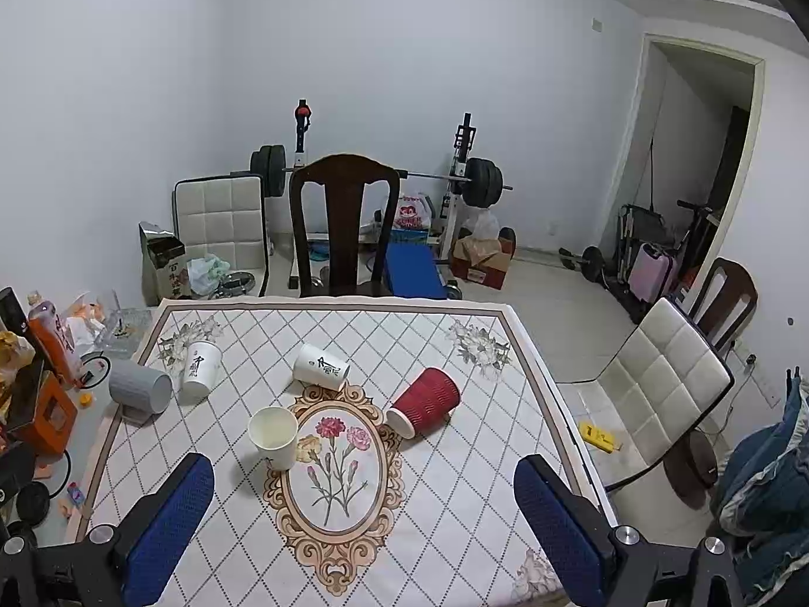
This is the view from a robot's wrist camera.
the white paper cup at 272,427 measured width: 7.1 cm
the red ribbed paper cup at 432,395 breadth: 8.1 cm
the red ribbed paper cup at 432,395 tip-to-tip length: 12.9 cm
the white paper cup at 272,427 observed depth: 52.2 cm
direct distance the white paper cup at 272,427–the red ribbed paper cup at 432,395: 26.3 cm
